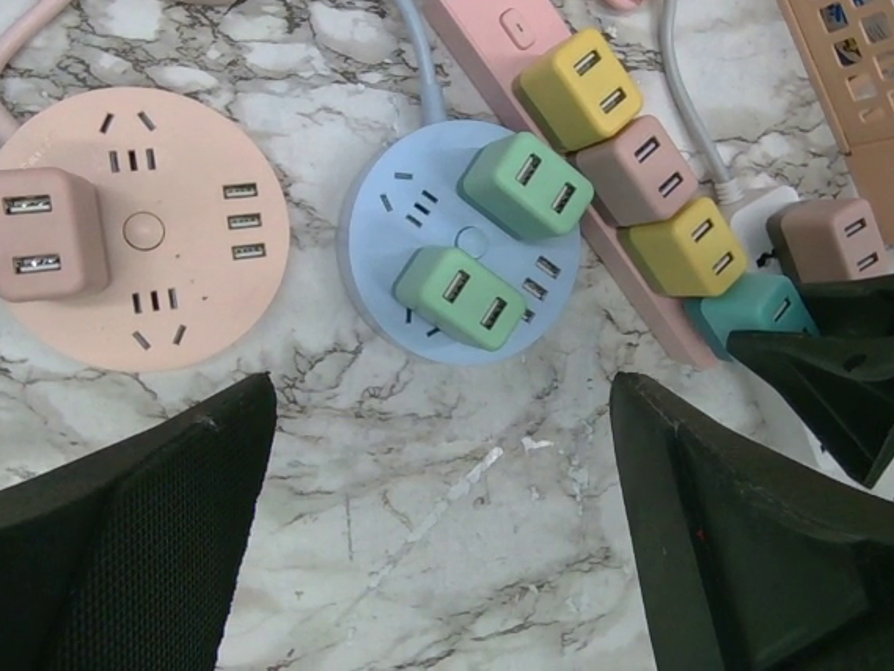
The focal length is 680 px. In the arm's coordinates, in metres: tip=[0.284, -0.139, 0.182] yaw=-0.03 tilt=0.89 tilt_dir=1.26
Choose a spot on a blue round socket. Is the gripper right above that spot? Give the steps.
Blue round socket: at (407, 214)
Spot straight below the gripper: (330, 332)
Offset right in the image ≈ 0.028 m
Offset up in the image ≈ 0.052 m
Image right, in the arm's axes = (cos(yaw), sin(yaw)) = (cos(-0.03), sin(-0.03)) = (1.000, -0.030)
Image up, in the arm's axes = (-sin(yaw), cos(yaw)) = (0.030, 1.000)
Move = offset right × image right + offset up × image up = 0.028 × (1.000, -0.030) + 0.052 × (0.030, 1.000) = (0.030, 0.051) m
New position = tip + move = (0.284, -0.139) + (0.030, 0.051) = (0.314, -0.088) m
Distance to move = √(0.030² + 0.051²) = 0.059 m
Lined up (within 0.02 m)? 0.059 ≥ 0.02, so no
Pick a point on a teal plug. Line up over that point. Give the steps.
Teal plug: at (759, 305)
Spot straight below the gripper: (330, 332)
Offset right in the image ≈ 0.166 m
Offset up in the image ≈ 0.013 m
Image right, in the arm's axes = (cos(yaw), sin(yaw)) = (cos(-0.03), sin(-0.03)) = (1.000, -0.030)
Image up, in the arm's axes = (-sin(yaw), cos(yaw)) = (0.030, 1.000)
Move = offset right × image right + offset up × image up = 0.166 × (1.000, -0.030) + 0.013 × (0.030, 1.000) = (0.166, 0.008) m
New position = tip + move = (0.284, -0.139) + (0.166, 0.008) = (0.450, -0.131) m
Distance to move = √(0.166² + 0.008²) = 0.166 m
Lined up before moving (within 0.02 m)? 0.166 ≥ 0.02, so no
